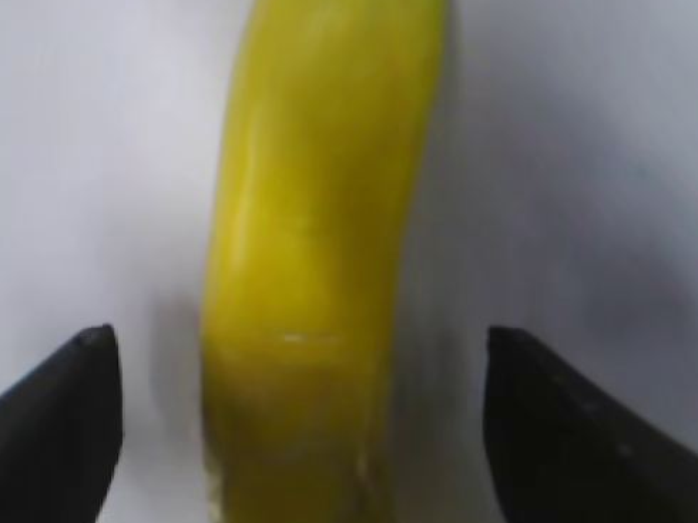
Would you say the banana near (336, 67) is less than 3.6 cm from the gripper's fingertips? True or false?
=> false
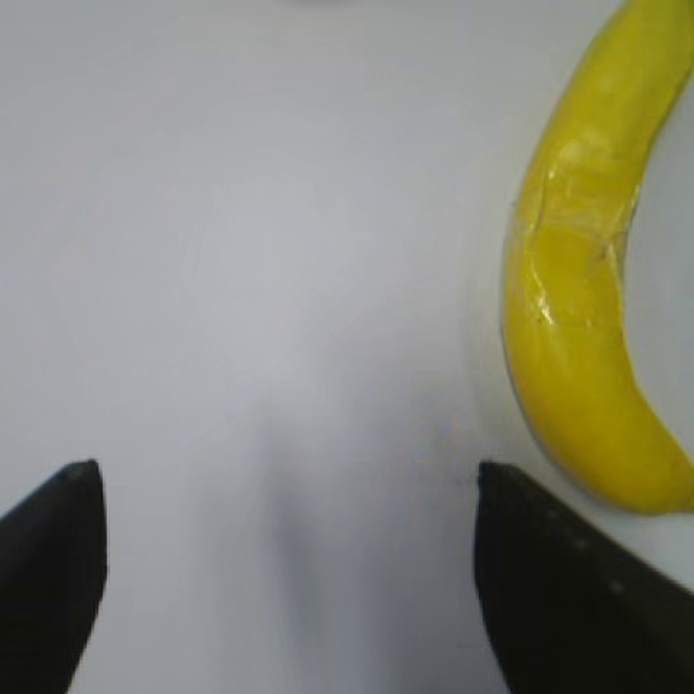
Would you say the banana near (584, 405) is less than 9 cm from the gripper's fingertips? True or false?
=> false
